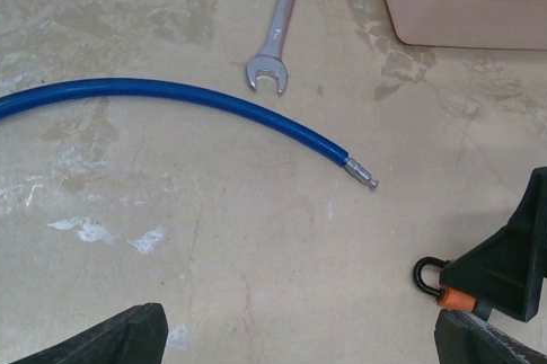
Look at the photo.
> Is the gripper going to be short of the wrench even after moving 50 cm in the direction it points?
no
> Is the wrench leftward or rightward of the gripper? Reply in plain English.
Going by the photo, left.
